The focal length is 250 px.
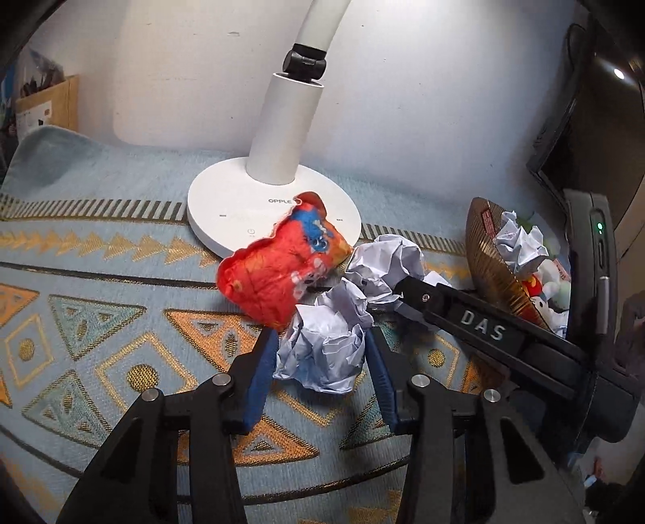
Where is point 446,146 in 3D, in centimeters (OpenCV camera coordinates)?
(18.9, -18.4, 30.4)

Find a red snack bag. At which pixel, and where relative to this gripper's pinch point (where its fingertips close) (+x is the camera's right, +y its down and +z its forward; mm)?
(278, 266), offset (-22, -36, 4)

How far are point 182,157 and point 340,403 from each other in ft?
0.954

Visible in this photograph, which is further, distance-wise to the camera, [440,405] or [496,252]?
[496,252]

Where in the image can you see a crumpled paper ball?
(323, 351)

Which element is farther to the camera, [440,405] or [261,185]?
[261,185]

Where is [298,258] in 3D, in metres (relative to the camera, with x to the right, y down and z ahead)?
(-0.012, -0.006, 0.139)

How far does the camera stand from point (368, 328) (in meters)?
0.115

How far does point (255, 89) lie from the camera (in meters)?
0.215

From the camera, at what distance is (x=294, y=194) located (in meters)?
0.220

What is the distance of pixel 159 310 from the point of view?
0.416 ft

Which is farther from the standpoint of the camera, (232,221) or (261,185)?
(261,185)

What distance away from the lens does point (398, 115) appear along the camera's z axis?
26.3cm

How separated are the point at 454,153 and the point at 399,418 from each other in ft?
1.262

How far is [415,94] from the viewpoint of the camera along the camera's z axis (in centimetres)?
24.0

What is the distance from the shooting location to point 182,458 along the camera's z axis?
0.260ft

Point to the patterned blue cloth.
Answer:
(100, 258)

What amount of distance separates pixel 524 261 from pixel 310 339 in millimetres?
172

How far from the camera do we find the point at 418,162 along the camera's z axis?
0.322 meters

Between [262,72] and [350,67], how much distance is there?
0.098m
